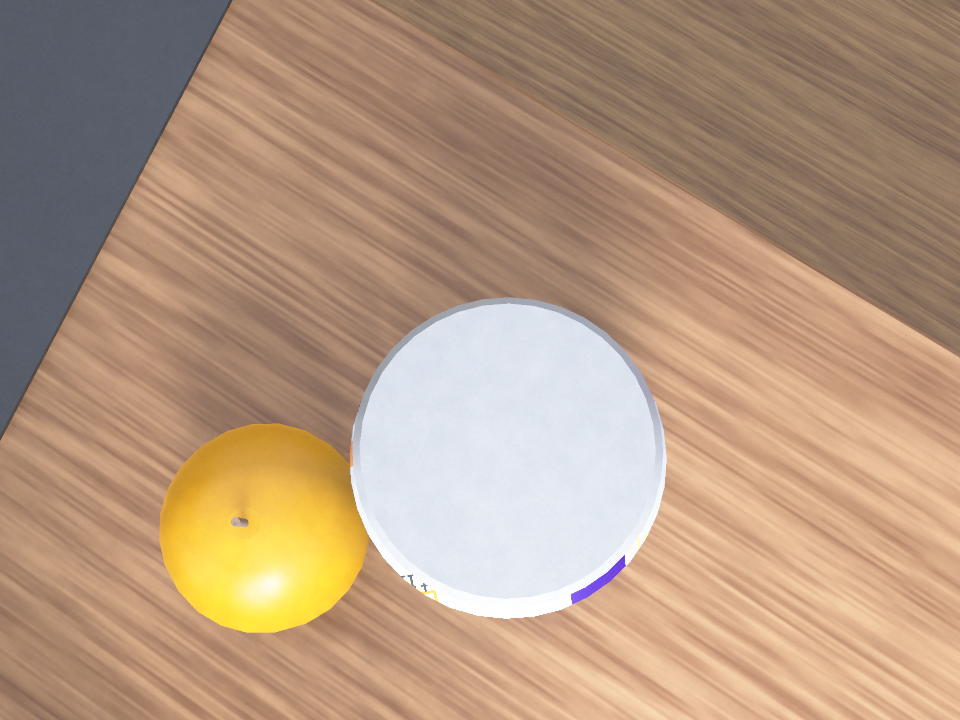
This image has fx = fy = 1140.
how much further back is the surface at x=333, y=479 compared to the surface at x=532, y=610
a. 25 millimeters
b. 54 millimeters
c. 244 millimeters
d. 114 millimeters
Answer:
b
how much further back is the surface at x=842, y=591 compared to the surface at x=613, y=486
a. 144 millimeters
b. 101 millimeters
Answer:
b
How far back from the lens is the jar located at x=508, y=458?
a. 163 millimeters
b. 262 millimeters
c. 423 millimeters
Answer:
b
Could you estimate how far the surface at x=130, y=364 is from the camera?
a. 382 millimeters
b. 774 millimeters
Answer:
a
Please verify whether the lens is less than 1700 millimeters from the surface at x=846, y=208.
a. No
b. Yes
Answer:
b
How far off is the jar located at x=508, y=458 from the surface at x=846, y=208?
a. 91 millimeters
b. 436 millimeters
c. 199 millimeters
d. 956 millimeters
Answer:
d
